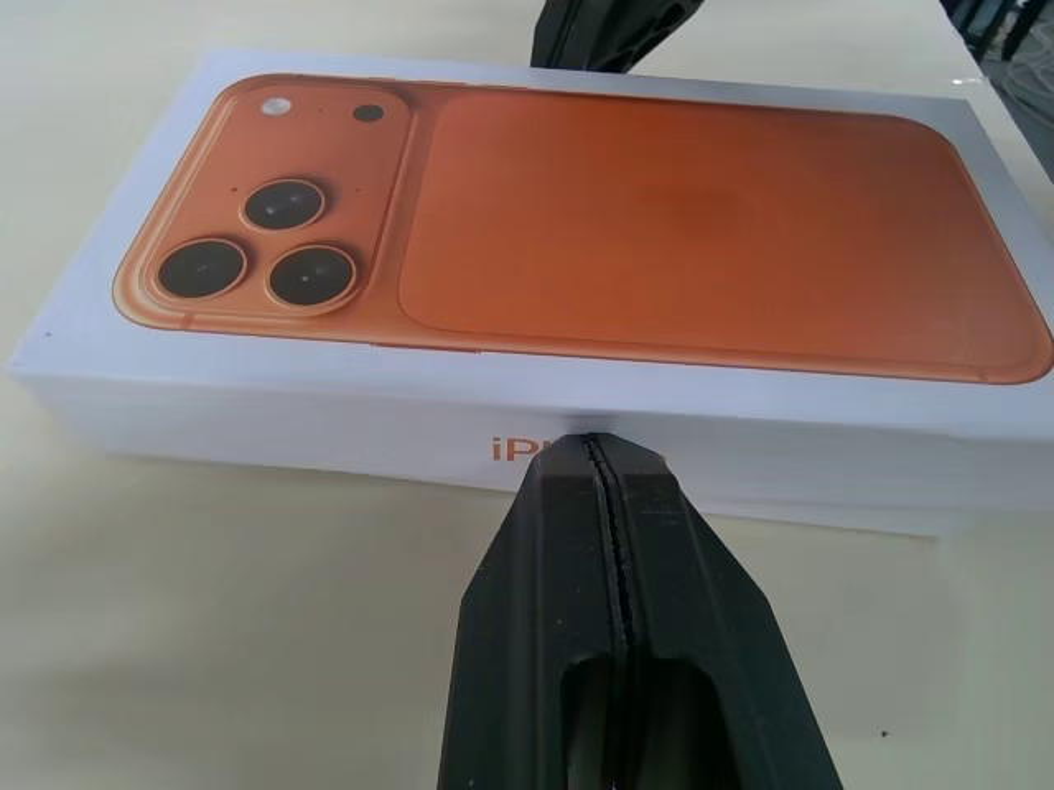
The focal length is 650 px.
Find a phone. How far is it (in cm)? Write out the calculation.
Pixel: (386, 213)
Edges: (160, 197), (1008, 254)
Size in pixels = √((1008 − 160)² + (254 − 197)²) = 850 px
True size ≈ 15.8 cm
Distance = focal length × true size ÷ size in pixels = 650 × 15.8 ÷ 850 = 12.1 cm
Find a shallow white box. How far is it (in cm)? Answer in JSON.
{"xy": [820, 448], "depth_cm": 9.9}
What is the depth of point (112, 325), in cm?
10.6
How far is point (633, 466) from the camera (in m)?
0.082
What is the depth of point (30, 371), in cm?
10.2
